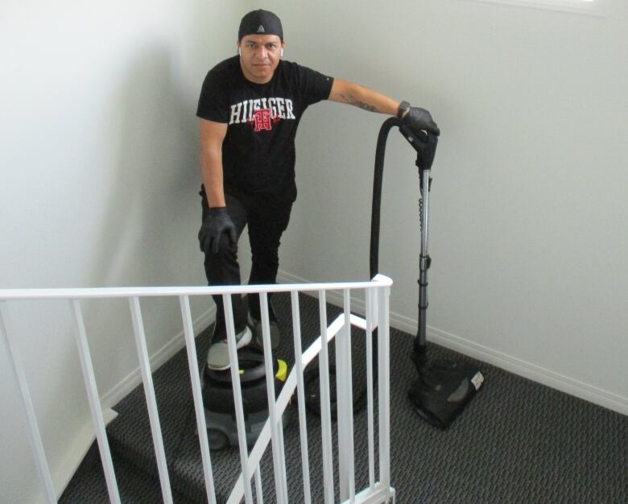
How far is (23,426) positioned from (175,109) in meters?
1.24

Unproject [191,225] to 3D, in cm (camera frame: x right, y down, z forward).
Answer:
(-51, -11, 278)

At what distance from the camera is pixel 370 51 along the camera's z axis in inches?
97.9

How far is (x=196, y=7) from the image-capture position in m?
2.46

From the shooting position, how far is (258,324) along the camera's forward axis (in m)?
2.79

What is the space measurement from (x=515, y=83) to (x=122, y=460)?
78.8 inches

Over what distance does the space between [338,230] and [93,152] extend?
1.16 metres

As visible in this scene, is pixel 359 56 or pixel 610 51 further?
pixel 359 56

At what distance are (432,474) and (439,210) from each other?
0.99 metres

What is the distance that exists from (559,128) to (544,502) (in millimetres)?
1258

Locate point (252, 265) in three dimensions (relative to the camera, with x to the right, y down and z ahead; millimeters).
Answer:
(-268, 58, 2904)

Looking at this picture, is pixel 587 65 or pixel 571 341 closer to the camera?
pixel 587 65

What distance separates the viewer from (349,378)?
187 cm

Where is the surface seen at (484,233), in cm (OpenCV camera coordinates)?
(66, -7, 257)

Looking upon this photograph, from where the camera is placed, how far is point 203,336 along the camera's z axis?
3025 mm

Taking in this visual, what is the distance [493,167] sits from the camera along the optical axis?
242cm

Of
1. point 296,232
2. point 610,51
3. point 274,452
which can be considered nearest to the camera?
point 274,452

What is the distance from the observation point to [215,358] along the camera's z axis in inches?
96.7

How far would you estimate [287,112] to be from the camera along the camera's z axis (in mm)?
2414

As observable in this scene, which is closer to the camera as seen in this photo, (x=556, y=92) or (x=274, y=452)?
(x=274, y=452)

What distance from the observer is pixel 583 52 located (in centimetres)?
207

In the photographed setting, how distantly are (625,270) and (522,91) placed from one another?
2.36 ft

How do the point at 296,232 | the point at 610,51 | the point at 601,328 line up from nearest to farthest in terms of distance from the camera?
the point at 610,51
the point at 601,328
the point at 296,232
